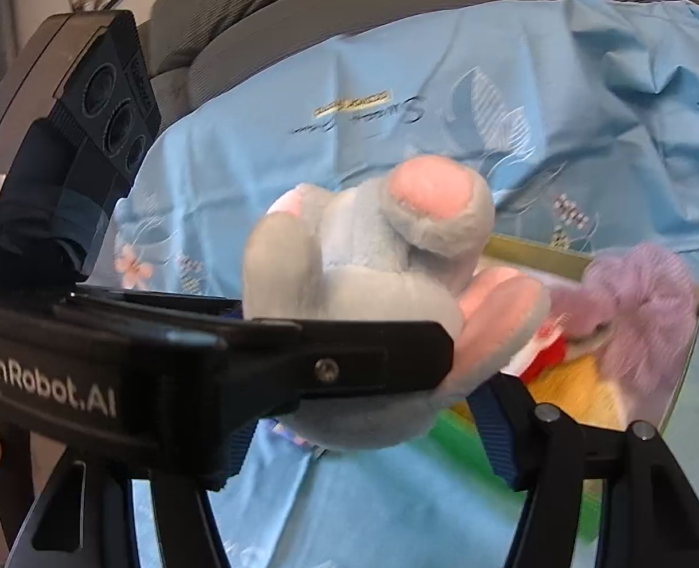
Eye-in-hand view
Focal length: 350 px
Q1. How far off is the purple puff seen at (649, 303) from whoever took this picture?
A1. About 19.3 centimetres from the camera.

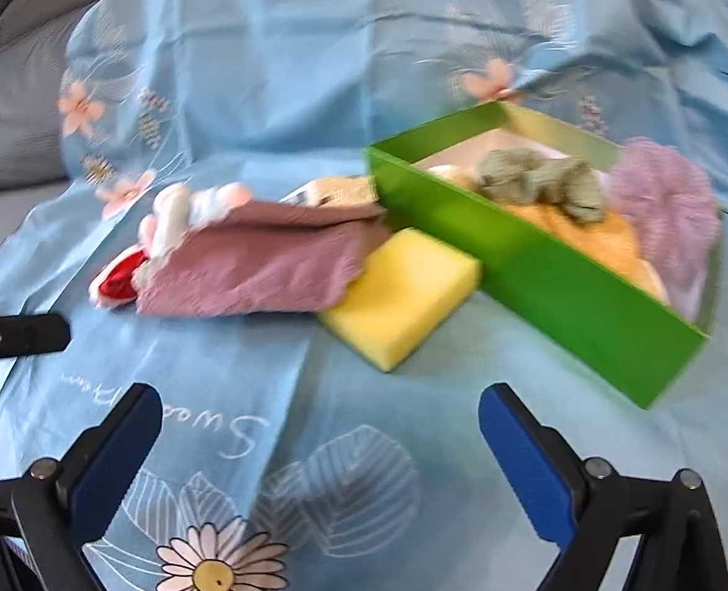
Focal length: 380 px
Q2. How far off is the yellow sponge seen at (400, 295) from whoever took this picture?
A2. About 22.4 centimetres from the camera.

